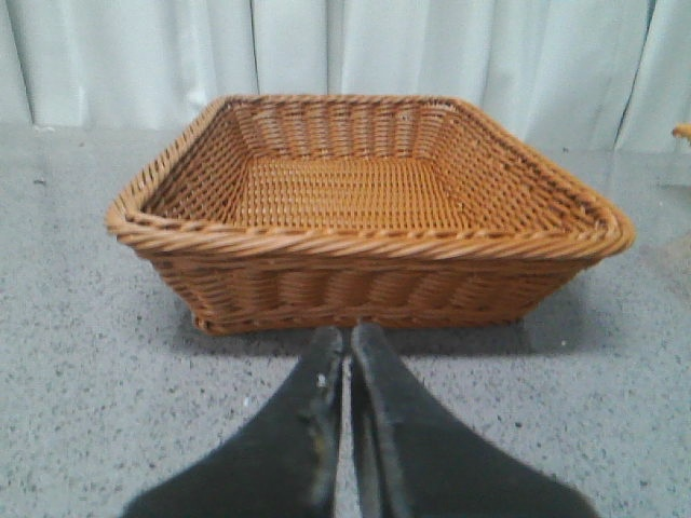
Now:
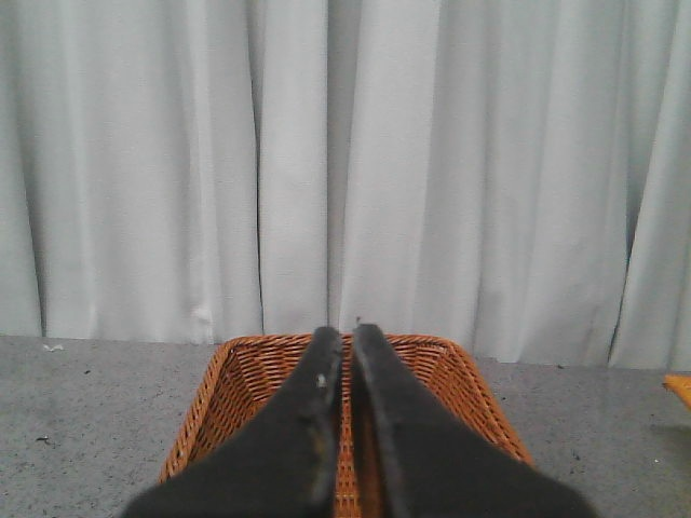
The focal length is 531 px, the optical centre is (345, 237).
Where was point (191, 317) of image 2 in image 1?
[185, 102]
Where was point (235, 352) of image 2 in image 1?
[232, 107]
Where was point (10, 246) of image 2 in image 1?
out of view
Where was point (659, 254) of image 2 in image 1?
[681, 18]
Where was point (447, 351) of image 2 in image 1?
[454, 107]
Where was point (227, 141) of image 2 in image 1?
out of view
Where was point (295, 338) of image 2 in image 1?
[295, 97]
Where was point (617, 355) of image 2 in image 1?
[625, 134]
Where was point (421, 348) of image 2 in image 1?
[426, 107]
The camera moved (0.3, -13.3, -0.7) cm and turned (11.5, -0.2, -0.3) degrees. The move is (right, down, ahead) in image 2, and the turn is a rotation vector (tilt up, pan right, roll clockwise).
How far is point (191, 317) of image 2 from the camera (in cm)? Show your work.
Same point in image 1: (185, 102)
Lens distortion: small
Corrected for the turn = (185, 102) rotated by (-11.5, 0.2, 0.3) degrees = (192, 211)
Disparity in y = 211 - 317 = -106 px
Pixels from centre = 211 - 237 = -26 px
Depth = (focal length × move down - pixels from centre × move ahead) / disparity = (531 × (-13.3) - (-26) × (-0.7)) / (-106) = (-7062.3 - 18.2) / (-106) = -7080.5 / (-106) = 66.8 cm
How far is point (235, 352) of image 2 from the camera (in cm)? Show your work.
Same point in image 1: (232, 107)
Lens distortion: small
Corrected for the turn = (232, 107) rotated by (-11.5, 0.2, 0.3) degrees = (237, 216)
Disparity in y = 216 - 352 = -136 px
Pixels from centre = 216 - 237 = -21 px
Depth = (focal length × move down - pixels from centre × move ahead) / disparity = (531 × (-13.3) - (-21) × (-0.7)) / (-136) = (-7062.3 - 14.7) / (-136) = -7077 / (-136) = 52.0 cm
